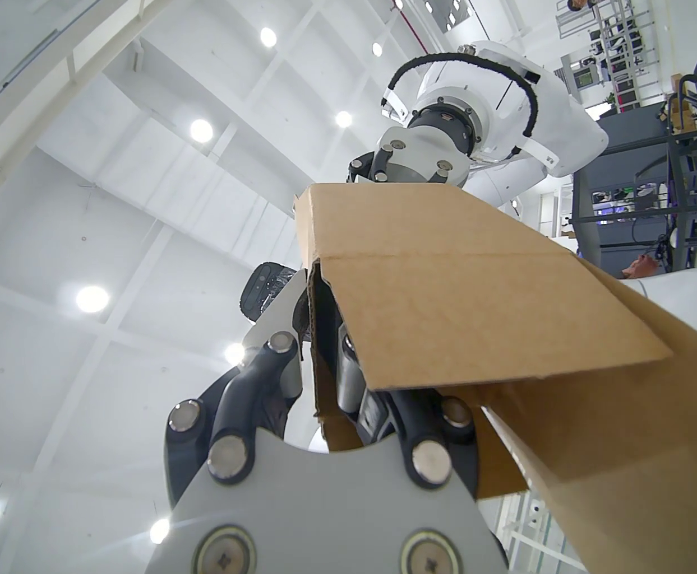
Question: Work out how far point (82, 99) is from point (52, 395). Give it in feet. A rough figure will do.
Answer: Straight-line distance, point (82, 99) to point (52, 395): 13 feet.

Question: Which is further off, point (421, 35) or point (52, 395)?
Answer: Out of point (421, 35) and point (52, 395), the one further from the camera is point (421, 35).

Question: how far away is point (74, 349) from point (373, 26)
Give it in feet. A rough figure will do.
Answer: A straight line from point (373, 26) to point (74, 349) would be 27 feet long.

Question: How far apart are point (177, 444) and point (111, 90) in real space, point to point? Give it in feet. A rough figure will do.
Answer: A straight line from point (177, 444) to point (111, 90) would be 17 feet long.

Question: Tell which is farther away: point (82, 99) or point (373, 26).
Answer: Comparing point (82, 99) with point (373, 26), the object at greater depth is point (373, 26).

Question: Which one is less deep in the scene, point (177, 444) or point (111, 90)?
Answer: Between point (177, 444) and point (111, 90), the one that comes first in depth is point (177, 444).

